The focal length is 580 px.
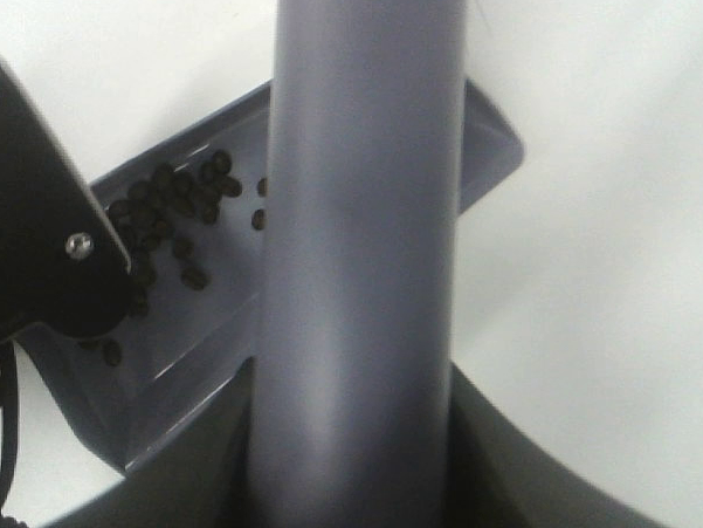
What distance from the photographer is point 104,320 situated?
18.2cm

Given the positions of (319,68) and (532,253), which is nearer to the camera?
(319,68)

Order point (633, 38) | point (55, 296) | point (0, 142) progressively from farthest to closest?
point (633, 38), point (55, 296), point (0, 142)

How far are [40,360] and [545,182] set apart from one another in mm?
234

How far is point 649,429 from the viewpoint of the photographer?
10.07 inches

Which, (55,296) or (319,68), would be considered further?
(55,296)

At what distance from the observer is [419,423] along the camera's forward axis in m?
0.08

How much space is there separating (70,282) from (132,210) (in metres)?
0.09

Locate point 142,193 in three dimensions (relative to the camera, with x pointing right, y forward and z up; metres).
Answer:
(-0.093, 0.259, 0.031)

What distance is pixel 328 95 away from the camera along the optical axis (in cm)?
8.1

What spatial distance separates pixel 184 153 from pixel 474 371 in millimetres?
159

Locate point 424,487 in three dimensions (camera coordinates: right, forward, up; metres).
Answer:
(0.010, 0.083, -0.031)

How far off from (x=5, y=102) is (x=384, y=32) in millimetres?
111

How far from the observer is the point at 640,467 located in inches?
10.10

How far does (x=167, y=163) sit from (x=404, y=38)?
0.651ft

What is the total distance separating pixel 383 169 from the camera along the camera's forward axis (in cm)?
7.9

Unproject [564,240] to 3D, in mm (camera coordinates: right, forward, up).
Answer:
(92, 254, 10)

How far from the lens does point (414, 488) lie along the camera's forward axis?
0.267ft

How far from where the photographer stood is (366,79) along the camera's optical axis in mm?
80

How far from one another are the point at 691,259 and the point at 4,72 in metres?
0.26

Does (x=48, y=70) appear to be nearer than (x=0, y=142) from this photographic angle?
No

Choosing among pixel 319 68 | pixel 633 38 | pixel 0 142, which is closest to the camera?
pixel 319 68

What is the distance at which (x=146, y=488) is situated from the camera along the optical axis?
7.2 centimetres
